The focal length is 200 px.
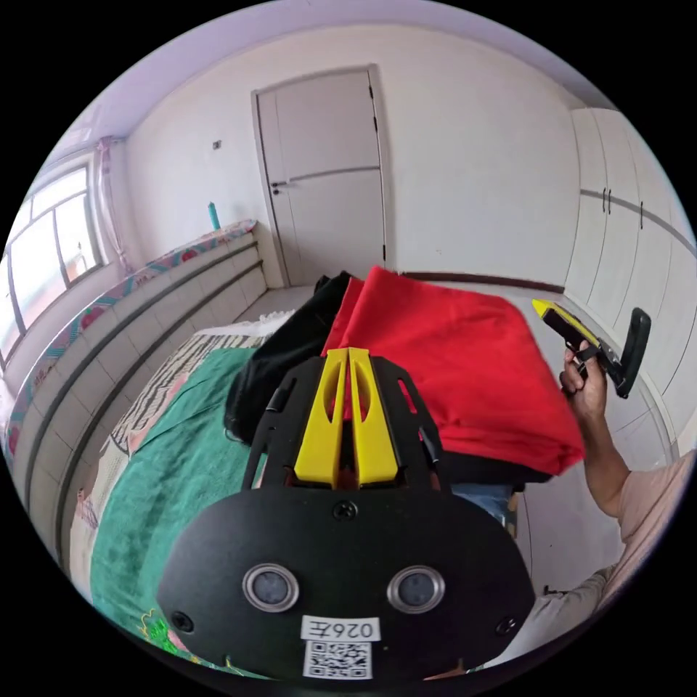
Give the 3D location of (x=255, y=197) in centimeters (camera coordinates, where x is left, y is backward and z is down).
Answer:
(106.2, -173.2, -178.3)

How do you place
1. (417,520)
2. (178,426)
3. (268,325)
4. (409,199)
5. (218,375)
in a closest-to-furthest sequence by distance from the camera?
1. (417,520)
2. (178,426)
3. (218,375)
4. (268,325)
5. (409,199)

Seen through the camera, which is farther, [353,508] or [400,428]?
[400,428]

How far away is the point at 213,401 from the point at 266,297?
2142 mm

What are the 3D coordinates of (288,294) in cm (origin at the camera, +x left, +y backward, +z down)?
(73.5, -229.9, -74.1)

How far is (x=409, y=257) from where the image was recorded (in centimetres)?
208.8

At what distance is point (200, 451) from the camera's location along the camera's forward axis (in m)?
0.378

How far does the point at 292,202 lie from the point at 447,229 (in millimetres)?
1690

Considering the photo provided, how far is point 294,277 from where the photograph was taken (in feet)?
7.809

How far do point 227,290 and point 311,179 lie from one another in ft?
4.698

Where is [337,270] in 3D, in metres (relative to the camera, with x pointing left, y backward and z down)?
(0.153, -2.247, -1.001)

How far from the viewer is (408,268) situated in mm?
2155

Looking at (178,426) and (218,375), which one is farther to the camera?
(218,375)

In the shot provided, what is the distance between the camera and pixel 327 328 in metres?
0.294

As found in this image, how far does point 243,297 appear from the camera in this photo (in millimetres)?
2066

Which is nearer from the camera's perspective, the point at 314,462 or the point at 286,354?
the point at 314,462

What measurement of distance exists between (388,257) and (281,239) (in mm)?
1247

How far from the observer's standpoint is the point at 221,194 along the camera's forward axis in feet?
5.521

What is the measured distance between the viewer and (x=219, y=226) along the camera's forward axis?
188.3 cm

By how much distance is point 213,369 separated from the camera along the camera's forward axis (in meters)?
0.578

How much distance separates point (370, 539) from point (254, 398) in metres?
0.236

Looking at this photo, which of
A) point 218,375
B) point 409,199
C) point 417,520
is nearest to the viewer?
point 417,520

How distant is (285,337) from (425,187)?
7.562 feet
